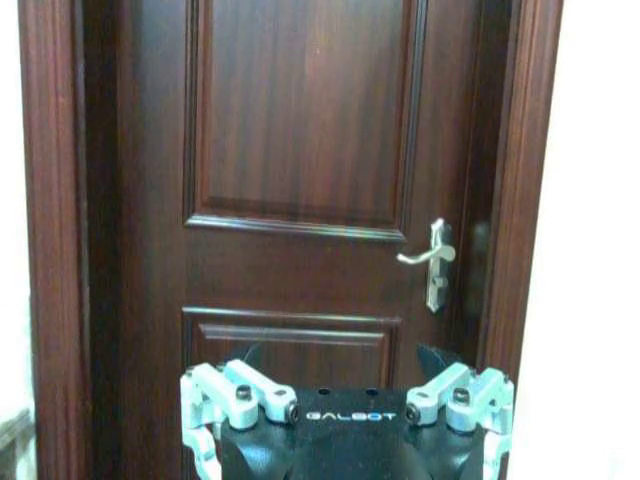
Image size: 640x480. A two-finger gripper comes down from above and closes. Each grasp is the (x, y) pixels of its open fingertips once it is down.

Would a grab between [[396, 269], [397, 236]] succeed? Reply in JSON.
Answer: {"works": false, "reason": "off_balance"}

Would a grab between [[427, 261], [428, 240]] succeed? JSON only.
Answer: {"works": true}

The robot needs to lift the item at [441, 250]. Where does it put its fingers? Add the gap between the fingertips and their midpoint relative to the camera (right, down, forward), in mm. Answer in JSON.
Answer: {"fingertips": [[420, 269], [421, 236]], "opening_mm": 50, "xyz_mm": [194, 12, 652]}

